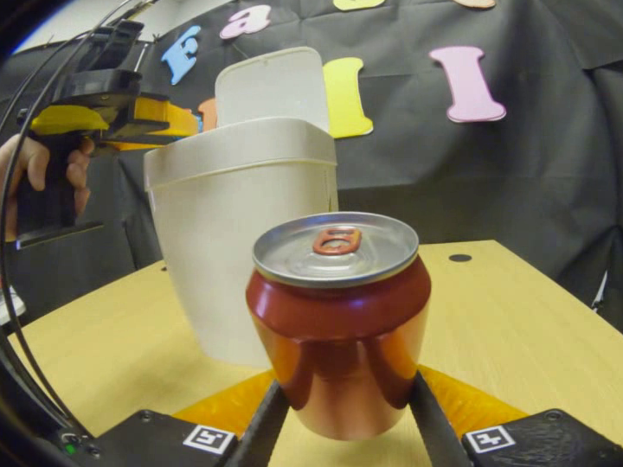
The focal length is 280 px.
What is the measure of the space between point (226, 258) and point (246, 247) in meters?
0.027

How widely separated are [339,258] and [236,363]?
0.304 meters

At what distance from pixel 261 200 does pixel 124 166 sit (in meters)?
1.135

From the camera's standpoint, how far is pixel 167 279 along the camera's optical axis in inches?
27.15

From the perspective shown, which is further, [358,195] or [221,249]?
[358,195]

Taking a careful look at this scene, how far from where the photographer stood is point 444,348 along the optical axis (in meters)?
0.273

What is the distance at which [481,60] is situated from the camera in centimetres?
49.8

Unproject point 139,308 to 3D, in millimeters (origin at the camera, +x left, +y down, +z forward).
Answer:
(393, 178, 509)

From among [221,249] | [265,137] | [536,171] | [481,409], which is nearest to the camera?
[481,409]

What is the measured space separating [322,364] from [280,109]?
1.394 ft

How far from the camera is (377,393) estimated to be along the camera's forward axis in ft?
0.276

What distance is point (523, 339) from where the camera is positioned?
0.779 ft

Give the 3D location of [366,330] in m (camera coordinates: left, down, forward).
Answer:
(-0.015, 0.031, 0.071)

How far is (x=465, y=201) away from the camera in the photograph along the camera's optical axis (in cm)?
63.7

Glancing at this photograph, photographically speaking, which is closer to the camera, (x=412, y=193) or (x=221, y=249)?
(x=221, y=249)

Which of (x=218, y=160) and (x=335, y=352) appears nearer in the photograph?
(x=335, y=352)

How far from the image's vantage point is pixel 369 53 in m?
0.643

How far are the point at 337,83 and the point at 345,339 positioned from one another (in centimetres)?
82.2

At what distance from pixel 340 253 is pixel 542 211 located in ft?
2.512

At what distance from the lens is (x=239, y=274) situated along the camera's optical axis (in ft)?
0.877

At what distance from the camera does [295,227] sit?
4.26 inches

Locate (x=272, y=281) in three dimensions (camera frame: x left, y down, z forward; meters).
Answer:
(0.012, 0.016, 0.081)

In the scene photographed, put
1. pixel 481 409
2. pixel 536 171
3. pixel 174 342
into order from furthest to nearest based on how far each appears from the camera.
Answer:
pixel 536 171
pixel 174 342
pixel 481 409
